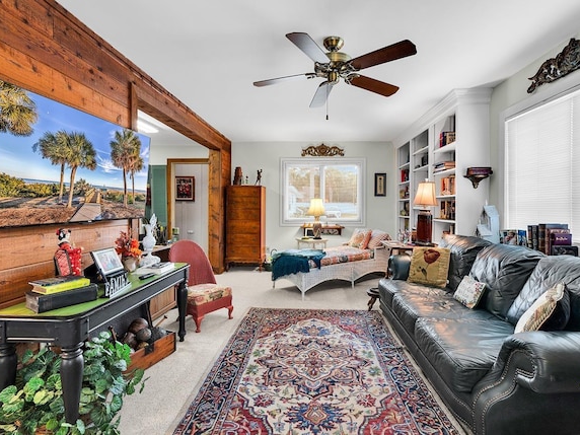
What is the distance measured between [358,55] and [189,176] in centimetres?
462

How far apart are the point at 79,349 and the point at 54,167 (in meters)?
1.04

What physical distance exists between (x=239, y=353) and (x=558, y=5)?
11.2 ft

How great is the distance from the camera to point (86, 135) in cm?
215

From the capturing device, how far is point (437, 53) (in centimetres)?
268

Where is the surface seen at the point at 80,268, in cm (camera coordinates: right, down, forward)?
(-124, 30, 194)

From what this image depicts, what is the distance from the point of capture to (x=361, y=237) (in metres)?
5.43

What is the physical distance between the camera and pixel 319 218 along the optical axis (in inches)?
255

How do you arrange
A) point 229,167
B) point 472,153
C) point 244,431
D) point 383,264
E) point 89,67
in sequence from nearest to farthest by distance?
point 244,431 < point 89,67 < point 472,153 < point 383,264 < point 229,167

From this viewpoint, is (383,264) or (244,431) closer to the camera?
(244,431)

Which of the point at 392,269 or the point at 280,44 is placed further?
the point at 392,269

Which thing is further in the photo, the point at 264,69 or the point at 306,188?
the point at 306,188

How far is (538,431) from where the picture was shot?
1.40m

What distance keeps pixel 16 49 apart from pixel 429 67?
10.1 ft

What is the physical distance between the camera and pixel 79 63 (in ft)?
7.61

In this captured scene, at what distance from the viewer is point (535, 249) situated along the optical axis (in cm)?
274

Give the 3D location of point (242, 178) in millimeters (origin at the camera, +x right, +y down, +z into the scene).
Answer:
(-951, -783, 6555)

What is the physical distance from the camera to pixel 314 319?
351 centimetres

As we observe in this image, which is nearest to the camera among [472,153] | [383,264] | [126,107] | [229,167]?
[126,107]

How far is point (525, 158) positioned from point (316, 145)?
389 cm

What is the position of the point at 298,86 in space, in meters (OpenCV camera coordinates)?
(0.10, -1.41, 3.46)

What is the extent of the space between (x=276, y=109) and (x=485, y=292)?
3.23 m

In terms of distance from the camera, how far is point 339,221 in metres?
6.51
